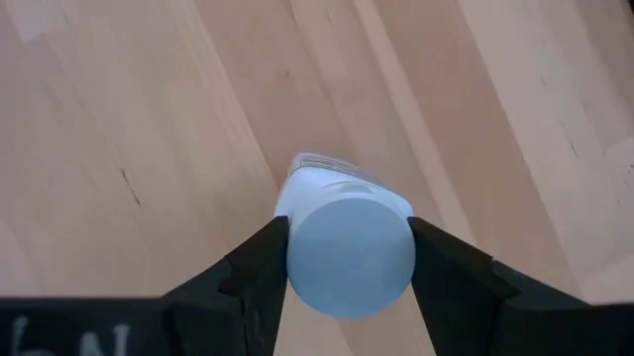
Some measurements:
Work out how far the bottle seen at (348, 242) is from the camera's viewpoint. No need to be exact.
9 centimeters

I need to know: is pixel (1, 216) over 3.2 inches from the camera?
yes

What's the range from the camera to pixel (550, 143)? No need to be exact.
19 centimeters

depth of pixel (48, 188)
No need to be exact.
18 centimeters

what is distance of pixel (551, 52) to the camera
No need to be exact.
19 centimeters

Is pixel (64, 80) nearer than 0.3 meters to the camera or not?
yes

